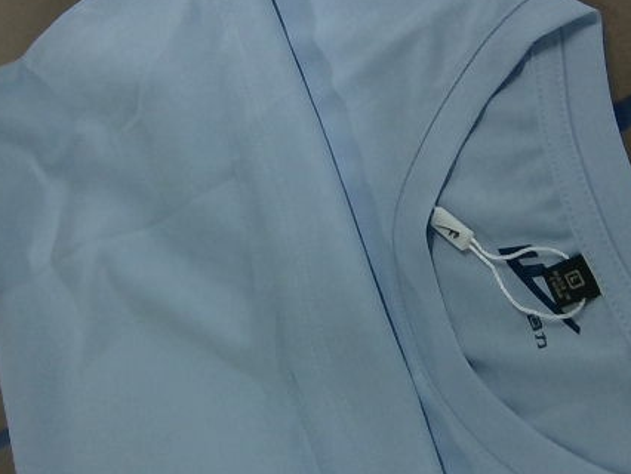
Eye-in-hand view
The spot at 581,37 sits 23 centimetres from the camera.
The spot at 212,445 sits 33 centimetres from the camera.
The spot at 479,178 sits 25 centimetres from the camera.
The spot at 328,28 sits 31 centimetres from the camera.
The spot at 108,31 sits 41 centimetres from the camera.
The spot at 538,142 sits 24 centimetres from the camera.
